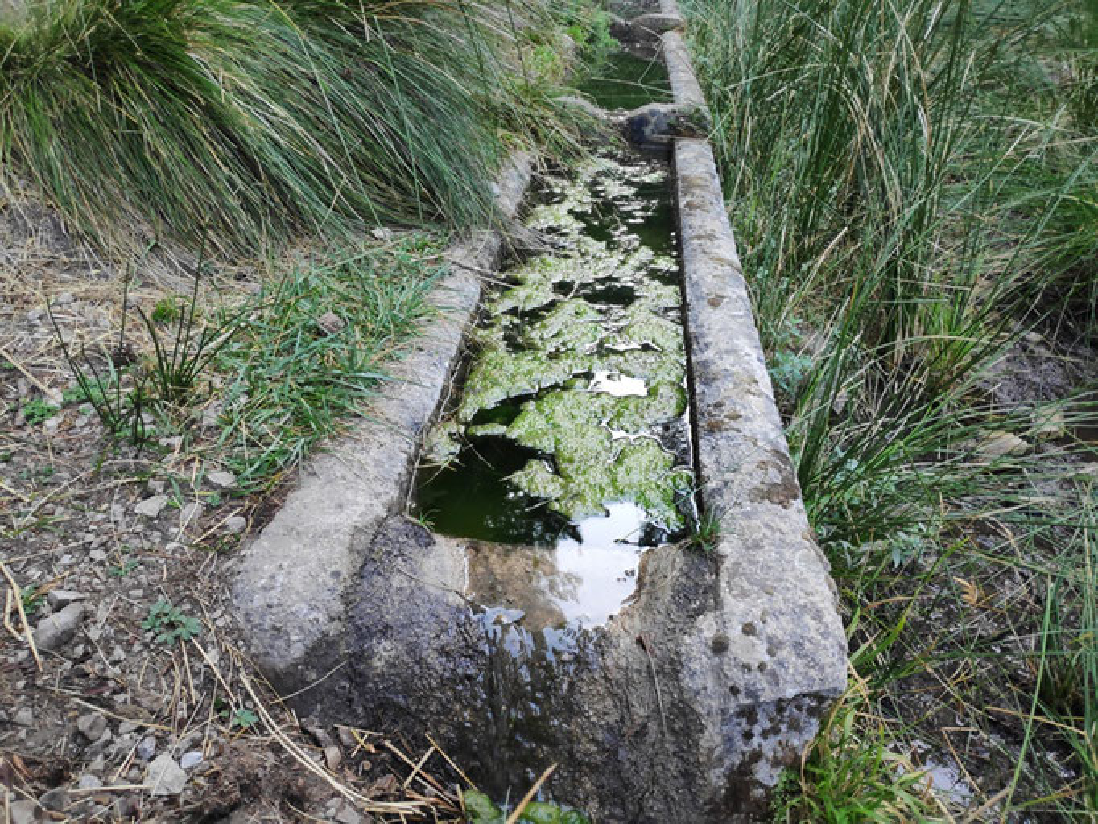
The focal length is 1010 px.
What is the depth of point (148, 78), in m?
1.913
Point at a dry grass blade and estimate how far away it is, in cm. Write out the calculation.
Position in the image: (319, 770)
Edges: (237, 660), (419, 815)
Span in pixels = √((419 − 237)² + (815 − 660)²) = 239 px
Physical span ≈ 32.1 cm
Distance = focal length × physical span ÷ span in pixels = 1010 × 32.1 ÷ 239 = 135.7 cm
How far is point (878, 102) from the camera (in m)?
2.176
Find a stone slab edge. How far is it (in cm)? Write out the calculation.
Position in the image: (358, 482)
Edges: (261, 665), (532, 158)
Span in pixels = √((532 − 261)² + (665 − 158)²) = 575 px
Physical span ≈ 85.9 cm
Distance = focal length × physical span ÷ span in pixels = 1010 × 85.9 ÷ 575 = 150.9 cm
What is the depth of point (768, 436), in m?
1.665
